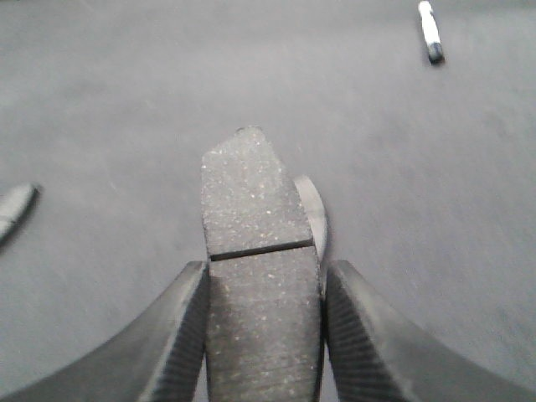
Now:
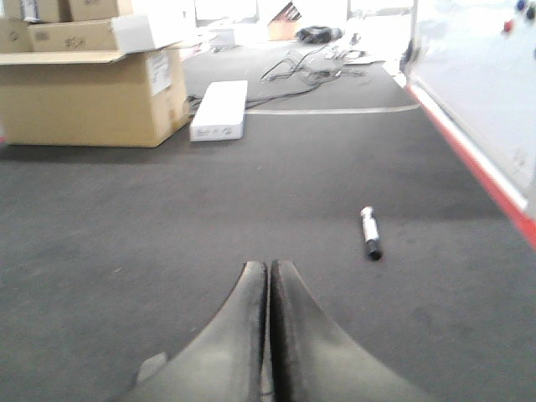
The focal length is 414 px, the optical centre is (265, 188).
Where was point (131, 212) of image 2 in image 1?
[153, 39]
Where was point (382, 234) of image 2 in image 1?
[443, 35]
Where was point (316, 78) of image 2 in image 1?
out of view
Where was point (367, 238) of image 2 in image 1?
[426, 41]
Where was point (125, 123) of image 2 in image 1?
out of view
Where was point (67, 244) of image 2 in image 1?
[93, 79]
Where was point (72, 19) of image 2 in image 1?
out of view
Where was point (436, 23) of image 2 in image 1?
out of view
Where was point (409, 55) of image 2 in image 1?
out of view
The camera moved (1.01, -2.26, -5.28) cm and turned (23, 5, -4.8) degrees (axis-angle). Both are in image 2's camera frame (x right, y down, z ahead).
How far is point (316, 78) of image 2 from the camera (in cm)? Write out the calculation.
Same point in image 1: out of view, so can't triangulate
Depth ≈ 190.6 cm
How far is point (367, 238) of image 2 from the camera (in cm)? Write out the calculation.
Same point in image 1: (426, 41)
Lens distortion: small
Without the rotation = (426, 41) rotated by (-23, -5, 4.8) degrees = (383, 226)
Disparity in x = 383 - 367 = 16 px
Pixels from centre = 383 - 265 = 118 px
Depth = (focal length × move right - pixels from centre × move ahead) / disparity = (414 × 1.01 - 118 × (-5.28)) / 16 = (418.14 - (-623.04)) / 16 = 1041.18 / 16 = 65.1 cm
